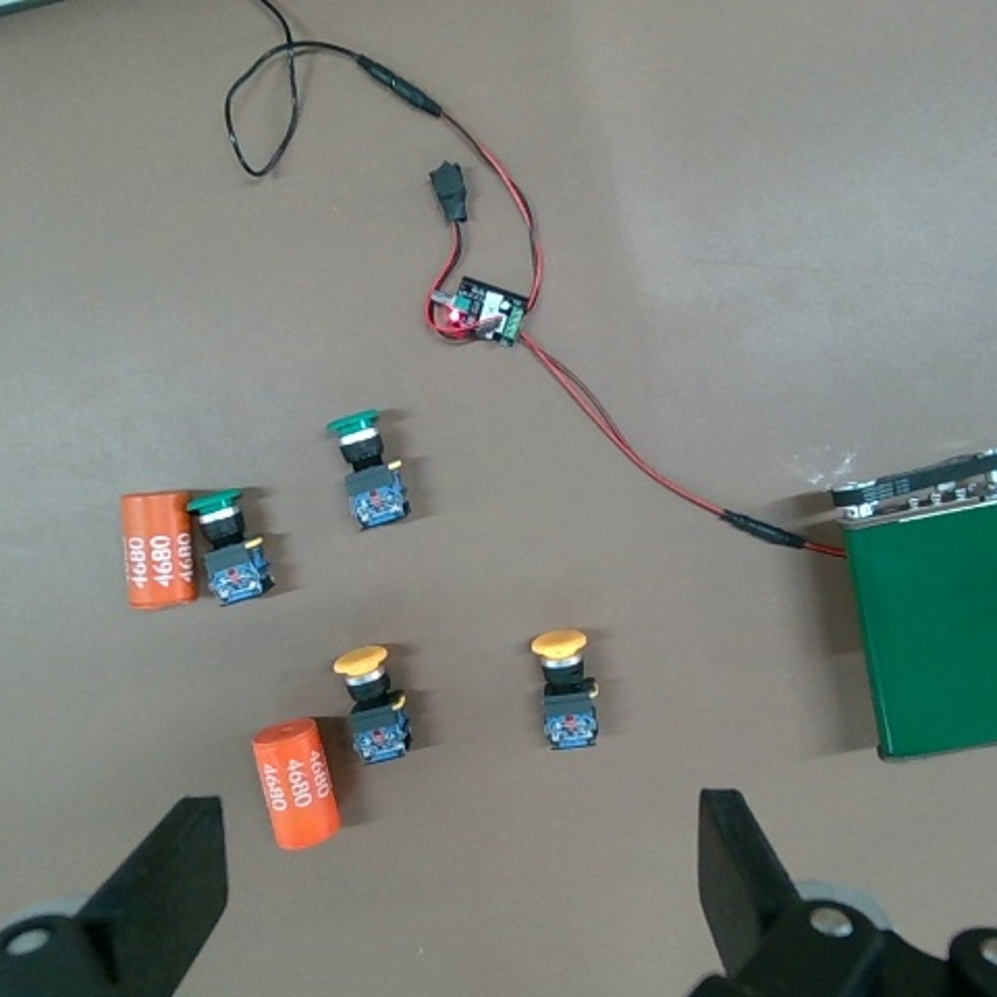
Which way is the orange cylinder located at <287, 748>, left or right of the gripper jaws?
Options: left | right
left
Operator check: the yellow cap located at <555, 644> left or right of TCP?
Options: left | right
right
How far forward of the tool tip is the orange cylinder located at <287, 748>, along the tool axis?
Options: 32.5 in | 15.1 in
15.1 in
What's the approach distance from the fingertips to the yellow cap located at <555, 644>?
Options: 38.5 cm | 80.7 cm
38.5 cm
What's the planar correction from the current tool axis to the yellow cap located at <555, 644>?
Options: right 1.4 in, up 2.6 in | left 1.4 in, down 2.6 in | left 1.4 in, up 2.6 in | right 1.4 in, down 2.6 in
right 1.4 in, down 2.6 in
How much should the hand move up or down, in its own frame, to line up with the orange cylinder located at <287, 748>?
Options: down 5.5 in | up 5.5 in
down 5.5 in
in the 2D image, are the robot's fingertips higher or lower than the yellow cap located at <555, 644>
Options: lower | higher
lower
